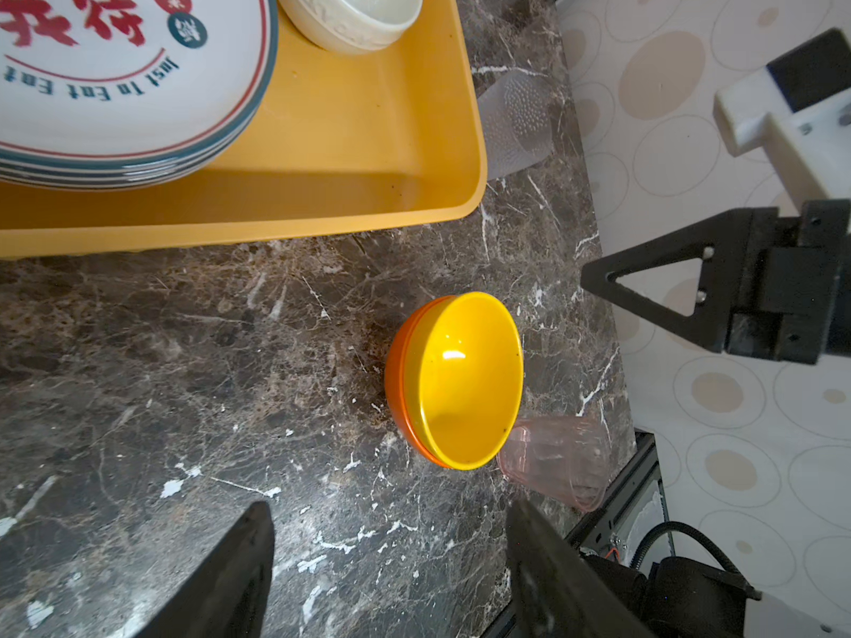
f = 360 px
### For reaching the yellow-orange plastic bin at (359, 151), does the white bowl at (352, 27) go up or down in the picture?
Down

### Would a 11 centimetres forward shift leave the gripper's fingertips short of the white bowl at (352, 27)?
Yes

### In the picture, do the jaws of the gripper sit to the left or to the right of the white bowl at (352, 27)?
Right

